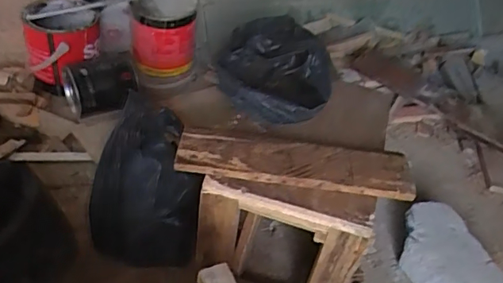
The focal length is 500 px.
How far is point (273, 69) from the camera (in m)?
0.750
